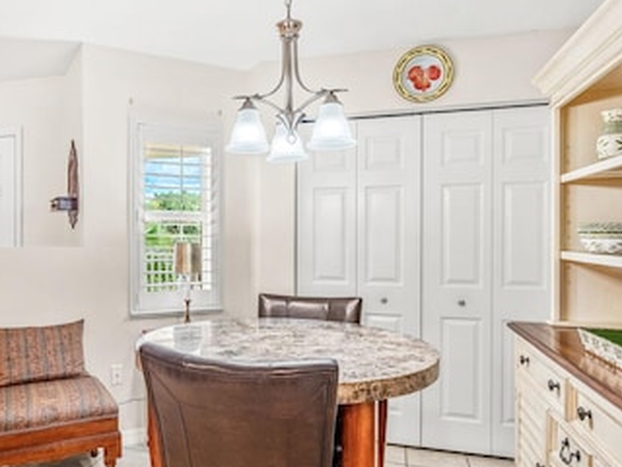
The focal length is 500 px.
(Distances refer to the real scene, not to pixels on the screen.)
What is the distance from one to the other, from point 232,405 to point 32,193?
315 centimetres

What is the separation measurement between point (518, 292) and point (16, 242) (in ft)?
11.5

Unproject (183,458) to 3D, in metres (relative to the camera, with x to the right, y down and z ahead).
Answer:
(-0.34, 0.59, 1.25)

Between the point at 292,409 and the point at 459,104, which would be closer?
the point at 292,409

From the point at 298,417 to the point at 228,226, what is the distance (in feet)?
7.77

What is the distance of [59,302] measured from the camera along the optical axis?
2758 mm

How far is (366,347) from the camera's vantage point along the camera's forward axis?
1.78 m

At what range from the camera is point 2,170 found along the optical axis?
3516mm

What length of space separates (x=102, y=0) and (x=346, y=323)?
6.67 feet

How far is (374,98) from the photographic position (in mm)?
3358

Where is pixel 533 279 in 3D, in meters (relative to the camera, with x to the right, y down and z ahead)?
(1.26, 0.28, 3.24)

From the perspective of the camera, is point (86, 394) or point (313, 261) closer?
point (86, 394)

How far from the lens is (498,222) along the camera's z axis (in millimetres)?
3265

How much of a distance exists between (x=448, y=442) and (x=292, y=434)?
243cm

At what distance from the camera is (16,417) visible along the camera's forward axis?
6.98 feet

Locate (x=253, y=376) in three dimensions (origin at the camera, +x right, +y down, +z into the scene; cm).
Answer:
(-14, 32, 111)

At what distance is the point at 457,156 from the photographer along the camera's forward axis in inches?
130

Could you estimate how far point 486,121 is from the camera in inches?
129

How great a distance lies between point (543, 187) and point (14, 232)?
3.66m

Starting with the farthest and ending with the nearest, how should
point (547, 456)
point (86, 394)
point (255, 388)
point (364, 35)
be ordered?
point (364, 35)
point (86, 394)
point (547, 456)
point (255, 388)

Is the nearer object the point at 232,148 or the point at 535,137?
the point at 232,148

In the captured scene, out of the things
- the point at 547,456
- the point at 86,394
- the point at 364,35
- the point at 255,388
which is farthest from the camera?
the point at 364,35

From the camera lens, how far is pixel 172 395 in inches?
47.5
